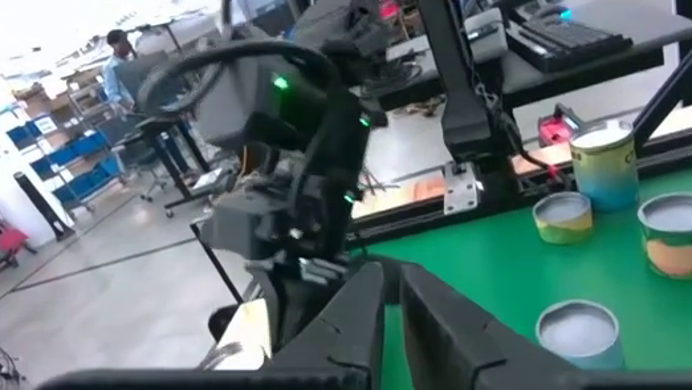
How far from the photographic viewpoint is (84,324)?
10.286 feet

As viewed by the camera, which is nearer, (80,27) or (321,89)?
(321,89)

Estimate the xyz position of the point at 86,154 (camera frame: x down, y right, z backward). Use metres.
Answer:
(-0.496, -3.186, -5.307)

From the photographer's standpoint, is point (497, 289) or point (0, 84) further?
point (0, 84)

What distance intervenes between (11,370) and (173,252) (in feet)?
4.36

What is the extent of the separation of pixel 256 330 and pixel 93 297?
3640 millimetres

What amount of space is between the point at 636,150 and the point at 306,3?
0.76m

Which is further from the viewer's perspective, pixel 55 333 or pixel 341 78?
pixel 55 333

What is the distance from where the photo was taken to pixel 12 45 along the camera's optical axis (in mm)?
4865

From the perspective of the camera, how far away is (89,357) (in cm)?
266.1

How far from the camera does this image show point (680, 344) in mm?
344

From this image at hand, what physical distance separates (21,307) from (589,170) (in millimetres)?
4964

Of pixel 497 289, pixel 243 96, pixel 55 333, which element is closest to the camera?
pixel 243 96

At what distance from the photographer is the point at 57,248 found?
521.7cm

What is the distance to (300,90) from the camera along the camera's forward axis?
0.900 ft

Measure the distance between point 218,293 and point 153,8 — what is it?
4009mm

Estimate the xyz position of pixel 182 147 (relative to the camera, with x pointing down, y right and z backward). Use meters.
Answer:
(-0.548, -1.912, -5.055)

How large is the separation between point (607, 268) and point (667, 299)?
2.59 inches

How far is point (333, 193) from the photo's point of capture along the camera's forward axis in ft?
1.01

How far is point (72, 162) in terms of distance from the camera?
5258 mm

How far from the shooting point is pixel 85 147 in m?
5.29

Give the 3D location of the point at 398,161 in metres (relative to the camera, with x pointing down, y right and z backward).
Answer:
(-0.268, 0.419, -3.439)

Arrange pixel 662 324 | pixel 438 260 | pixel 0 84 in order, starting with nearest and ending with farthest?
1. pixel 662 324
2. pixel 438 260
3. pixel 0 84
